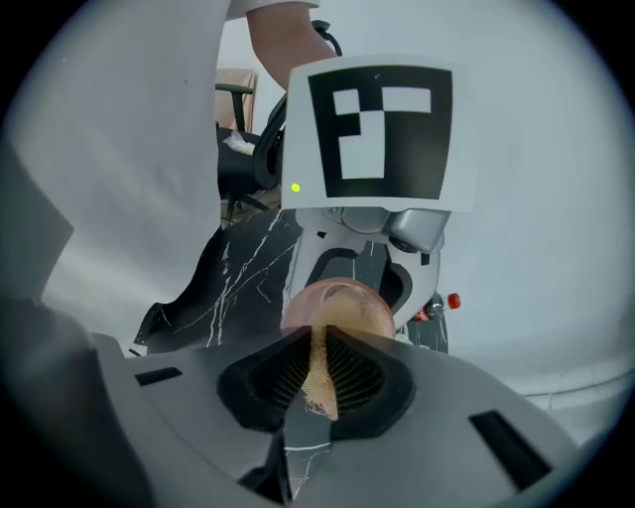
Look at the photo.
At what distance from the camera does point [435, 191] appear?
2.5 in
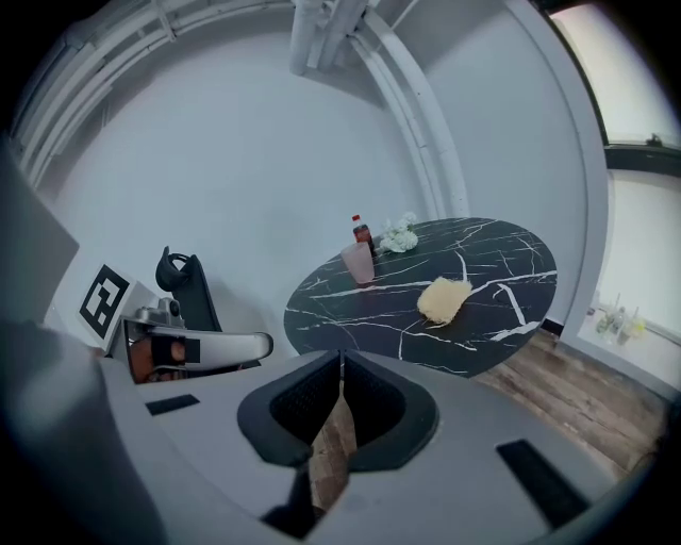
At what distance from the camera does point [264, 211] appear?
32.9 in
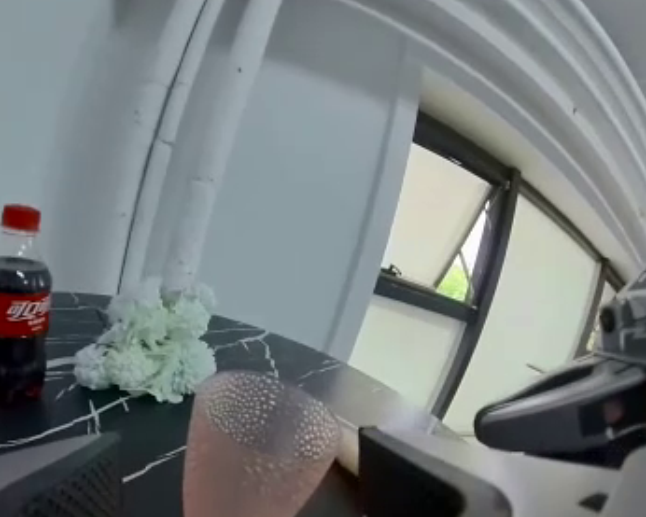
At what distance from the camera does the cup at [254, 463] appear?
3.5 in
